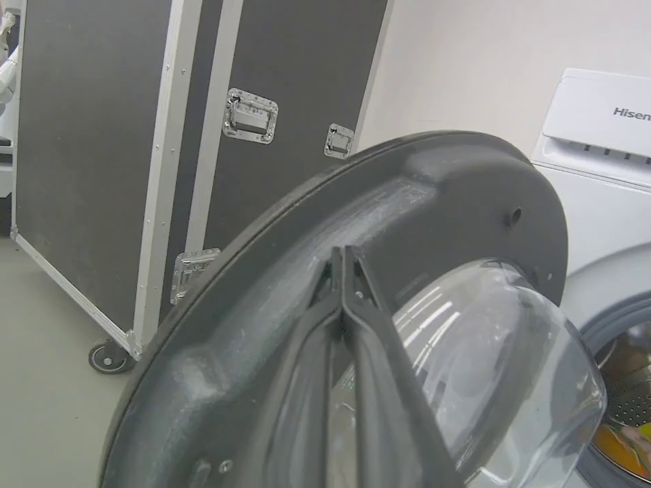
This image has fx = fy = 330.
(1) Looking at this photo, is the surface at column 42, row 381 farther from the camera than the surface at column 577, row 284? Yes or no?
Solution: Yes
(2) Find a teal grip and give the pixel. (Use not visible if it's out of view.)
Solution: not visible
